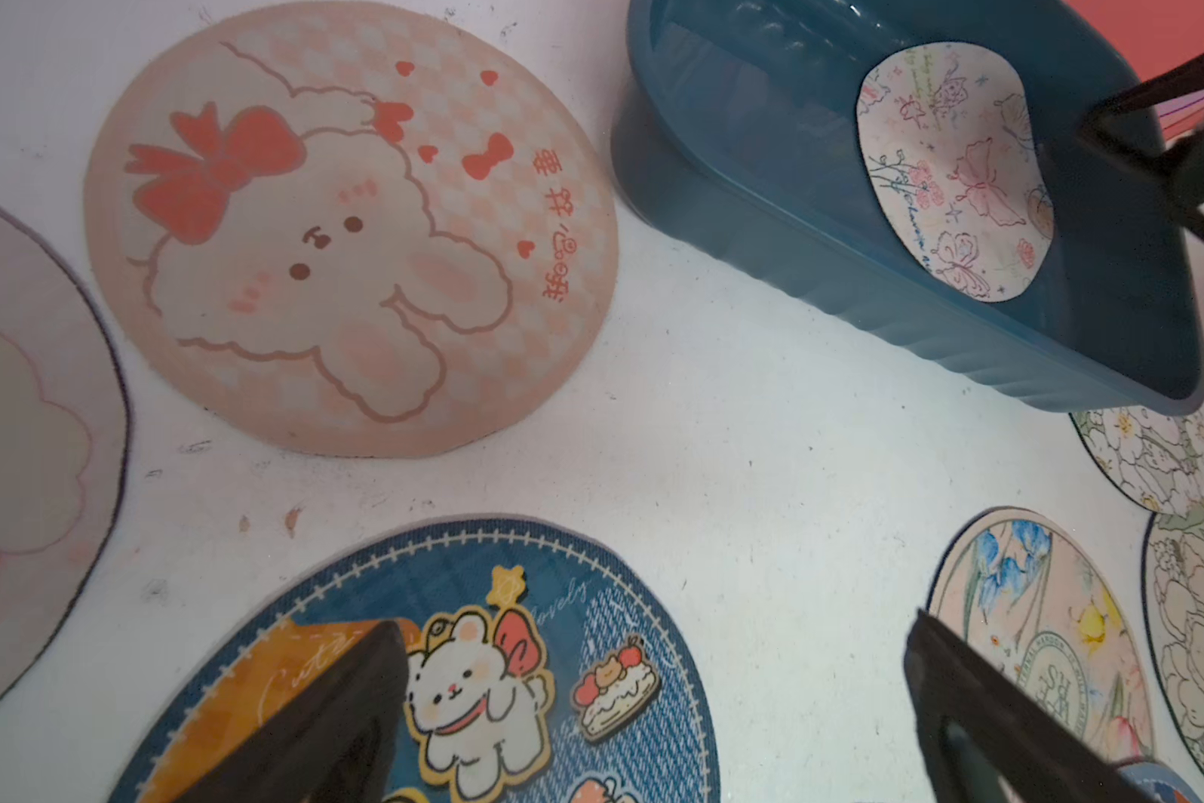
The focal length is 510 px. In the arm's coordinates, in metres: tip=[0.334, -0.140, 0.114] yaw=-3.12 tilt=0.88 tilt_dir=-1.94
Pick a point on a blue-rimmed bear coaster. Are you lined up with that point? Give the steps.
Blue-rimmed bear coaster: at (471, 693)
Going straight down, the gripper lands at: (532, 600)
Gap right in the image: about -0.018 m
Gap up in the image: about -0.026 m
Image right, in the arm's axes = (cos(yaw), sin(yaw)) = (cos(-3.12), sin(-3.12)) = (-1.000, -0.022)
Image up, in the arm's axes = (-sin(yaw), cos(yaw)) = (0.022, -1.000)
Move = gap right * image right + gap up * image up = -0.018 * (-1.000, -0.022) + (-0.026) * (0.022, -1.000) = (0.017, 0.026) m
Target = tip + move = (0.334, -0.140) + (0.017, 0.026) = (0.351, -0.114) m
Length of the move = sqrt(0.017^2 + 0.026^2) = 0.031 m
Lined up (within 0.02 m)? 0.031 >= 0.02, so no
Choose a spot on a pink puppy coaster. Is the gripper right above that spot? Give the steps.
Pink puppy coaster: at (351, 232)
Going straight down, the gripper lands at: (532, 600)
Gap right in the image: about -0.076 m
Gap up in the image: about 0.121 m
Image right, in the arm's axes = (cos(yaw), sin(yaw)) = (cos(-3.12), sin(-3.12)) = (-1.000, -0.022)
Image up, in the arm's axes = (-sin(yaw), cos(yaw)) = (0.022, -1.000)
Move = gap right * image right + gap up * image up = -0.076 * (-1.000, -0.022) + 0.121 * (0.022, -1.000) = (0.079, -0.119) m
Target = tip + move = (0.334, -0.140) + (0.079, -0.119) = (0.413, -0.259) m
Length of the move = sqrt(0.079^2 + (-0.119)^2) = 0.143 m
Lined up (within 0.02 m)? 0.143 >= 0.02, so no
